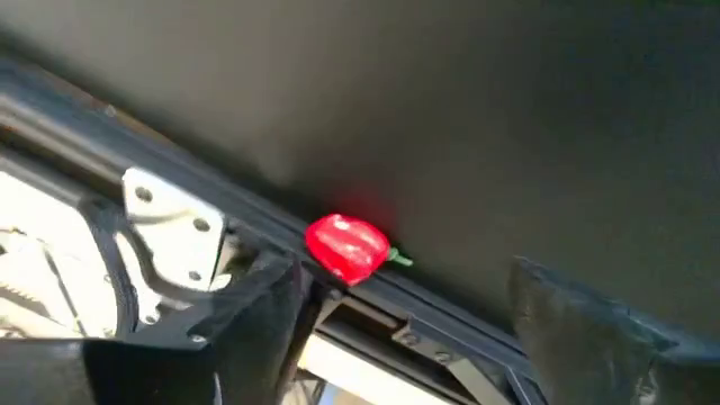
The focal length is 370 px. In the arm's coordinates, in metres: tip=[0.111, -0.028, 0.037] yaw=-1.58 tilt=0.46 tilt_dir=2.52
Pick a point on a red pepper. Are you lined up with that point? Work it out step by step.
Red pepper: at (349, 245)
Going straight down, the gripper lands at: (426, 164)
Gap right in the picture ≈ -0.032 m
Gap up in the picture ≈ -0.046 m
Picture right, in the arm's axes = (cos(yaw), sin(yaw)) = (cos(-1.58), sin(-1.58)) = (-0.009, -1.000)
Picture up, in the arm's axes = (-sin(yaw), cos(yaw)) = (1.000, -0.009)
Move = gap right × picture right + gap up × picture up = -0.032 × (-0.009, -1.000) + (-0.046) × (1.000, -0.009) = (-0.046, 0.032) m
Goal = tip + move = (0.111, -0.028) + (-0.046, 0.032) = (0.065, 0.004) m
Distance to move = √((-0.046)² + 0.032²) = 0.056 m
Lined up (within 0.02 m)? 0.056 ≥ 0.02, so no
